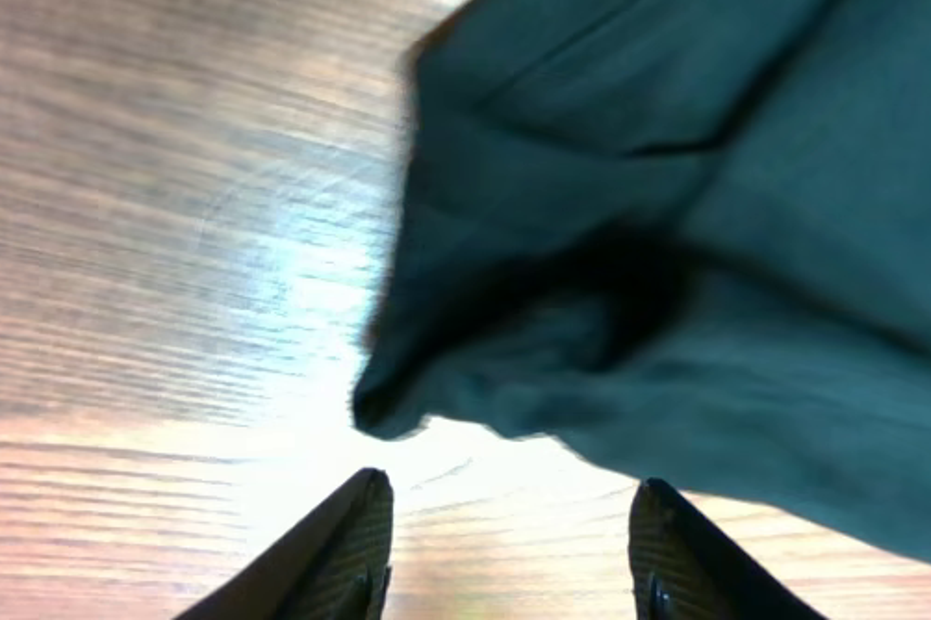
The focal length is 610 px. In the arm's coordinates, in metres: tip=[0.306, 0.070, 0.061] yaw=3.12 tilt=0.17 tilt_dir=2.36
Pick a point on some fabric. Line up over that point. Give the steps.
Fabric: at (750, 277)
Going straight down, the gripper lands at: (480, 275)
Error right in the image ≈ 0.072 m
Error up in the image ≈ -0.004 m
Image right, in the arm's axes = (cos(yaw), sin(yaw)) = (cos(3.12), sin(3.12)) = (-1.000, 0.022)
Image up, in the arm's axes = (-sin(yaw), cos(yaw)) = (-0.022, -1.000)
Move = error right * image right + error up * image up = 0.072 * (-1.000, 0.022) + (-0.004) * (-0.022, -1.000) = (-0.072, 0.006) m
New position = tip + move = (0.306, 0.070) + (-0.072, 0.006) = (0.234, 0.076) m
Length of the move = sqrt((-0.072)^2 + 0.006^2) = 0.072 m
Lined up before the move (within 0.02 m)? 0.072 >= 0.02, so no
